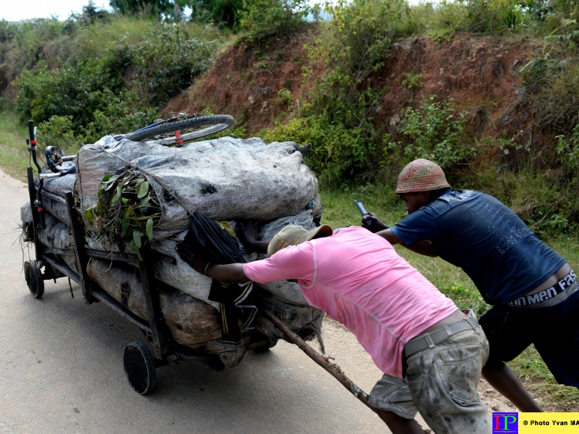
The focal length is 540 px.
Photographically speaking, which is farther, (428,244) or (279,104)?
(279,104)

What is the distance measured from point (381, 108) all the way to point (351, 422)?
5550 mm

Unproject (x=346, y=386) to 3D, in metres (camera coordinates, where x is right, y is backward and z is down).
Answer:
(0.27, -2.56, 0.81)

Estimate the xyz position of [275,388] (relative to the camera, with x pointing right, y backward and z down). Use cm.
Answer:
(-9, -355, 113)

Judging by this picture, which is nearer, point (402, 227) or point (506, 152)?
point (402, 227)

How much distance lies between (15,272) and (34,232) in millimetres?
1056

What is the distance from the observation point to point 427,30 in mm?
8025

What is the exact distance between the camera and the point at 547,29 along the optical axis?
264 inches

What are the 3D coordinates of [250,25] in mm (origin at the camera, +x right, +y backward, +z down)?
(-771, -10697, -3803)

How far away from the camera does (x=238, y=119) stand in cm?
1037

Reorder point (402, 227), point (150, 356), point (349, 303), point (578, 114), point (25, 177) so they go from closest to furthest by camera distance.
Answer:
point (349, 303), point (402, 227), point (150, 356), point (578, 114), point (25, 177)

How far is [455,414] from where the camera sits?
7.16 feet

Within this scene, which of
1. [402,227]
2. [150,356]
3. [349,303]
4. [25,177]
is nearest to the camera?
[349,303]

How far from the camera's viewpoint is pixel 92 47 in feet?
50.8

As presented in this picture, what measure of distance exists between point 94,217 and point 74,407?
118 cm

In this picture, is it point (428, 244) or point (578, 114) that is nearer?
point (428, 244)

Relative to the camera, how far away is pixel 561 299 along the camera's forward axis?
2.68m

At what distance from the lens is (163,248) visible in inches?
121

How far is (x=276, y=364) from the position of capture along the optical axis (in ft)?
12.6

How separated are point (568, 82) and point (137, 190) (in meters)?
5.10

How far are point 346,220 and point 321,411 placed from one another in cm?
332

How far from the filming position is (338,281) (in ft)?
7.64

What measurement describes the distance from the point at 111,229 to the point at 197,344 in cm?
83
